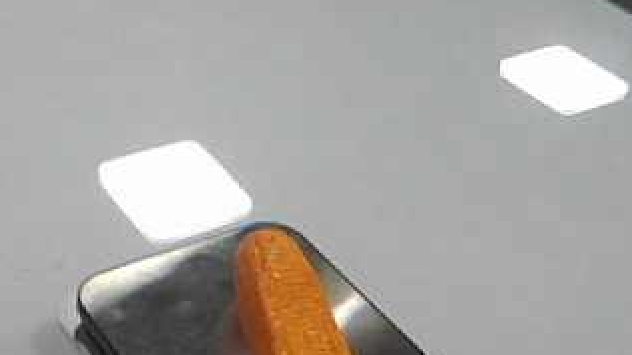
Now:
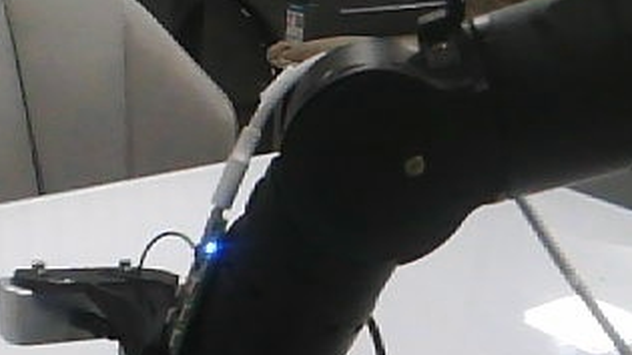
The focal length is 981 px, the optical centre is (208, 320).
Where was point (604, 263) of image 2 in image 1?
[607, 101]
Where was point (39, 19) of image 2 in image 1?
out of view
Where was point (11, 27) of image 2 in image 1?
out of view
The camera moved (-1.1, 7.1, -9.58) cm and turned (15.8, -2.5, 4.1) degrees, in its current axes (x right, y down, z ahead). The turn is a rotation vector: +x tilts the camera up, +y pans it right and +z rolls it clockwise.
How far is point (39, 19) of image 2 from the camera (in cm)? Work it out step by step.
In image 1: out of view, so can't triangulate
Estimated depth ≈ 125.9 cm
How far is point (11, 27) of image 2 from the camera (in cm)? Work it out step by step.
In image 1: out of view, so can't triangulate
Estimated depth ≈ 125.2 cm
